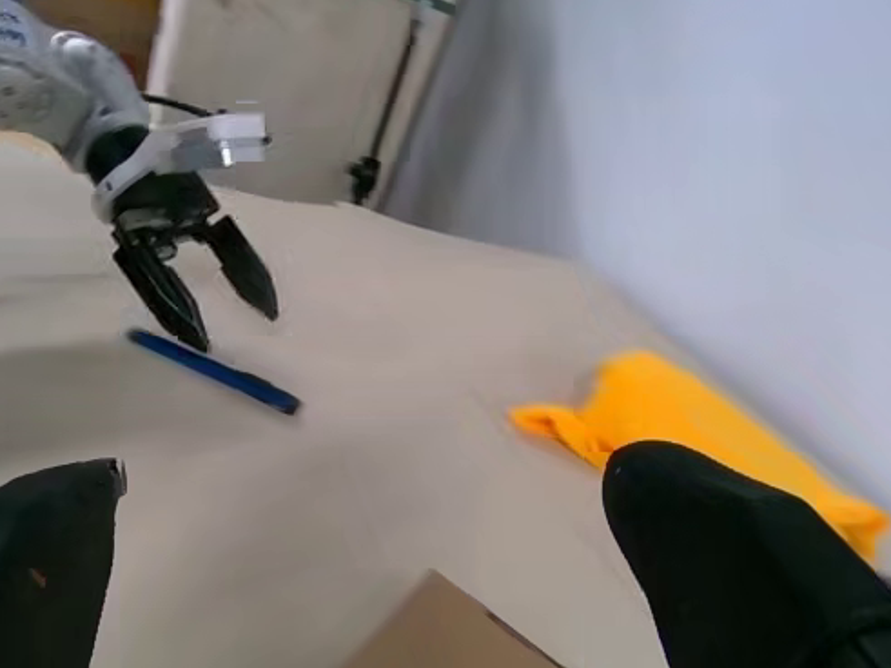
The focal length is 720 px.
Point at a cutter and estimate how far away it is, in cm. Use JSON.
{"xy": [216, 374], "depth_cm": 47.4}
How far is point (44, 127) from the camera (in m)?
0.382
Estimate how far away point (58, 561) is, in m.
0.078
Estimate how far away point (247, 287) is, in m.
0.452
